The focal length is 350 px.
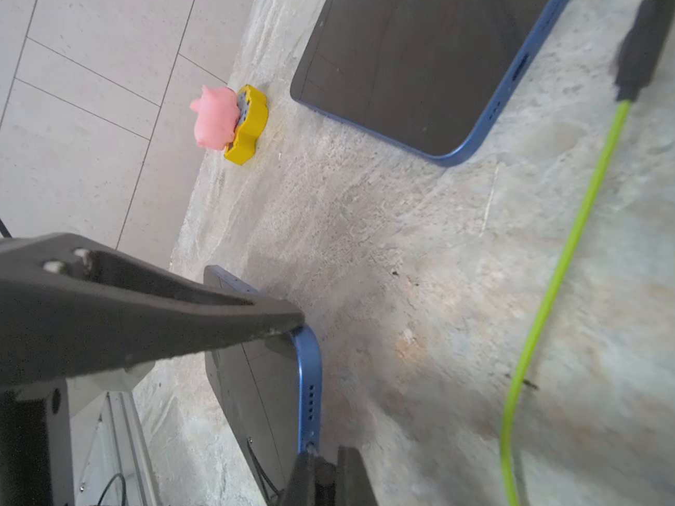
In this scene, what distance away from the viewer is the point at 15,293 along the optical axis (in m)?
0.066

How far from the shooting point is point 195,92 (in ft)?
1.382

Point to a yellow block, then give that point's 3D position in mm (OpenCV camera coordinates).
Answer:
[251,132], at (-67, -86, 272)

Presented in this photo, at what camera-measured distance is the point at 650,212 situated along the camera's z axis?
87 millimetres

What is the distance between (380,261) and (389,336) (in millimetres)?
30

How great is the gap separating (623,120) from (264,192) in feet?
0.649

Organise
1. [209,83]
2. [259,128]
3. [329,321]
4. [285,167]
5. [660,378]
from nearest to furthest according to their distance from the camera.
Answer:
[660,378], [329,321], [285,167], [259,128], [209,83]

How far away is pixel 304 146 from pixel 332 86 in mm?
38

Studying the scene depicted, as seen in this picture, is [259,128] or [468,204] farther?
[259,128]

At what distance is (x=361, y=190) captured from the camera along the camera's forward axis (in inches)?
6.62

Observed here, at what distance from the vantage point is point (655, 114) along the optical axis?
0.301ft

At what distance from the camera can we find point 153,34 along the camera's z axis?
1.271 ft

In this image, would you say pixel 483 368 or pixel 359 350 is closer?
pixel 483 368

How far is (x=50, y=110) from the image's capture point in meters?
0.349

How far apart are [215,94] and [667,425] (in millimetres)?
286

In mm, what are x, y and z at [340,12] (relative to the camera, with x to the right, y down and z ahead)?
(1, -127, 204)

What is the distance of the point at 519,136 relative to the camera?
117 millimetres

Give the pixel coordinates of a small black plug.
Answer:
[324, 474]

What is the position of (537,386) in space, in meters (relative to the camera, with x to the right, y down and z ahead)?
(0.054, 0.034, 0.094)
